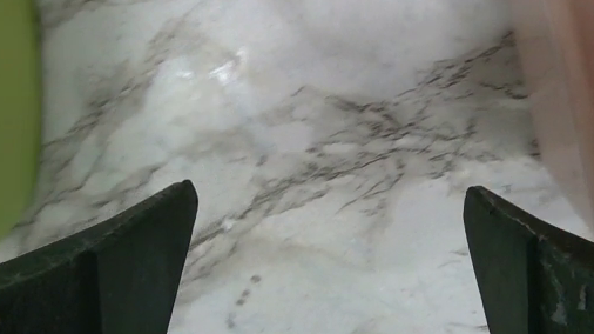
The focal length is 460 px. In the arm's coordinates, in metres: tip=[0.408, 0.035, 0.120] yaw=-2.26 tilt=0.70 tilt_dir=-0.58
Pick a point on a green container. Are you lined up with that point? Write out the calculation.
Green container: pixel (1, 22)
Where the gripper would land if lowered vertically: (353, 140)
Error right in the image ≈ -0.156 m
Error up in the image ≈ 0.063 m
Image right, in the arm's axes = (cos(yaw), sin(yaw)) = (cos(-2.26), sin(-2.26)) = (-0.636, -0.772)
Image up, in the arm's axes = (-sin(yaw), cos(yaw)) = (0.772, -0.636)
Move = error right × image right + error up × image up = -0.156 × (-0.636, -0.772) + 0.063 × (0.772, -0.636) = (0.148, 0.080) m
Target = tip + move = (0.408, 0.035) + (0.148, 0.080) = (0.556, 0.115) m
Distance to move = √(0.148² + 0.080²) = 0.168 m
Lined up (within 0.02 m)? 0.168 ≥ 0.02, so no
